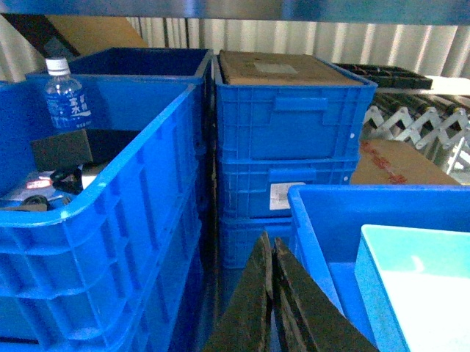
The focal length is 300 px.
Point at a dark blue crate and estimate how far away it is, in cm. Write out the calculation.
Position in the image: (266, 122)
Opposite edges: (216, 108), (363, 115)
Span in pixels = √((363 − 216)² + (115 − 108)²) = 147 px
Actual span ≈ 30.7 cm
Distance from the camera = focal length × actual span ÷ span in pixels = 300 × 30.7 ÷ 147 = 62.7 cm
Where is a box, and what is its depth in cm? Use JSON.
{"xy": [412, 271], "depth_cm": 54.0}
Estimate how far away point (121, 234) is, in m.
0.28
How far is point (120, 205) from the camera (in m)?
0.28
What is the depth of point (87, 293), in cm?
24.3
